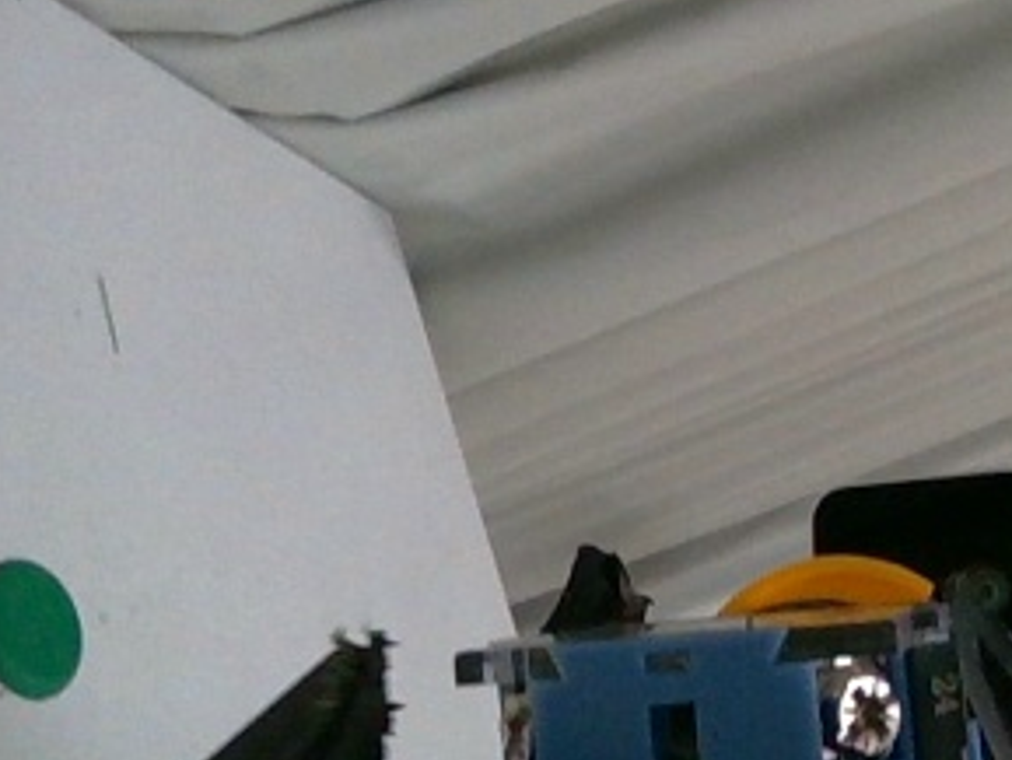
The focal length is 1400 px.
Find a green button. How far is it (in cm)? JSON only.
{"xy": [22, 611], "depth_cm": 36.6}
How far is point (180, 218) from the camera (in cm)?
69.2
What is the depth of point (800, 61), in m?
0.834
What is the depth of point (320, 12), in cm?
68.2
